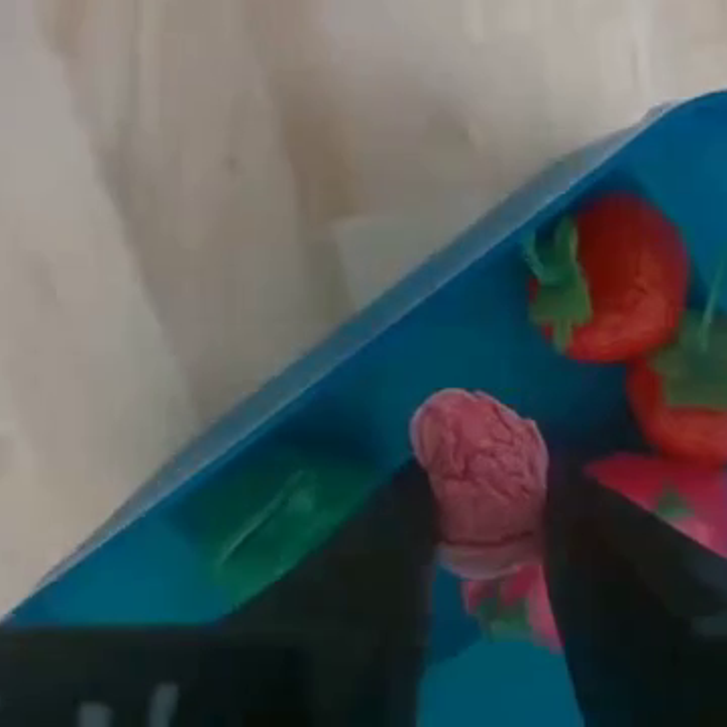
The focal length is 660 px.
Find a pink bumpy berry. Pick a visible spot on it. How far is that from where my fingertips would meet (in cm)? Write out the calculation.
Where the fingertips would meet: at (493, 478), depth ≈ 10.9 cm
Pink bumpy berry: at (479, 465), depth ≈ 9.7 cm
Forward = object depth − fingertip depth = 9.7 − 10.9 = -1.2 cm
Right of the fingertips ≈ -0.3 cm
Down from the fingertips ≈ -0.4 cm
Total distance = √(forward² + right² + down²) = √((-1.2)² + (-0.3)² + (-0.4)²) = 1.3 cm
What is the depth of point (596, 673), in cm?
8.0
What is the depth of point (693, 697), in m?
0.057
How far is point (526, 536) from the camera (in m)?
0.098
